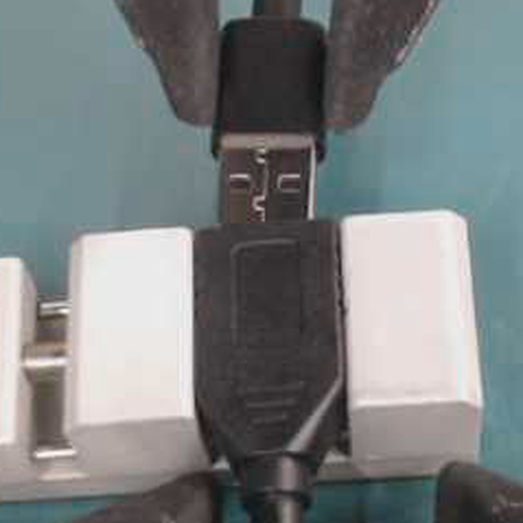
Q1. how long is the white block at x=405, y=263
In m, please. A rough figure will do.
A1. 0.03 meters

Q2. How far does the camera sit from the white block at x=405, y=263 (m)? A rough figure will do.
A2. 0.14 meters

